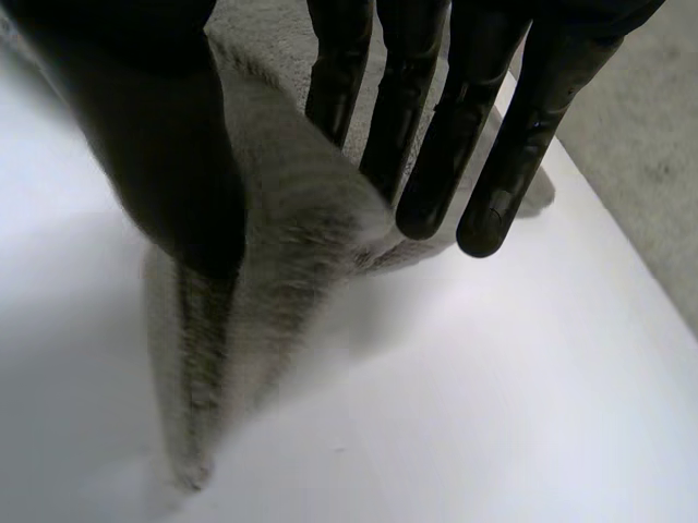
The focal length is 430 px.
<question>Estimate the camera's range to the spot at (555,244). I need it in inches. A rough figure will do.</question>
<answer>16 in</answer>
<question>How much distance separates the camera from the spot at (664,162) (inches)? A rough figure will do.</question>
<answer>21 in</answer>
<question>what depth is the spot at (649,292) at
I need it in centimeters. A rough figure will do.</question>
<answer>50 cm</answer>
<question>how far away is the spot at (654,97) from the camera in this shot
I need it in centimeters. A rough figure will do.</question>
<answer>52 cm</answer>
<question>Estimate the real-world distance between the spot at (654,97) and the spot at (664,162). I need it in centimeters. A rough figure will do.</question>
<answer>8 cm</answer>
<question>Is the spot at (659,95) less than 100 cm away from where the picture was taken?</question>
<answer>yes</answer>
